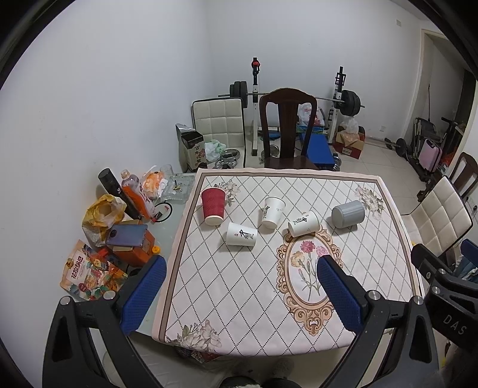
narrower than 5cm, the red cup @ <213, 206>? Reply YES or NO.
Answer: NO
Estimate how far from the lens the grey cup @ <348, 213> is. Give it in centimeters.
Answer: Close to 53.1cm.
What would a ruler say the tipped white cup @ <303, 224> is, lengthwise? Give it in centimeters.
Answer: around 10.6cm
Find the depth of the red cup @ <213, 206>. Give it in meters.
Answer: About 0.608m.
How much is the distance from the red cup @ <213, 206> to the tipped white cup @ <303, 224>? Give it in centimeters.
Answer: Just about 29.9cm.
